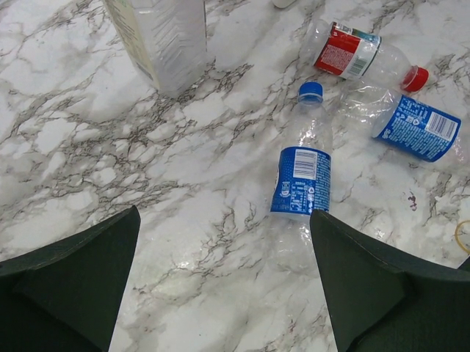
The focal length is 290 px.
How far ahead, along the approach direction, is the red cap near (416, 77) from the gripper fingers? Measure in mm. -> 276 millimetres.
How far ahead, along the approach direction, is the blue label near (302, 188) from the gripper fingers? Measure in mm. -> 113 millimetres.
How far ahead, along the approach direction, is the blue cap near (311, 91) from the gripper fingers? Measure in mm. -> 234 millimetres.
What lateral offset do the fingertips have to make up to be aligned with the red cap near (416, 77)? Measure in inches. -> Right 9.9 inches.
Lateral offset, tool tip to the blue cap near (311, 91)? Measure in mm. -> Right 99 millimetres.
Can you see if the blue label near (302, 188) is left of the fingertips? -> Nope.
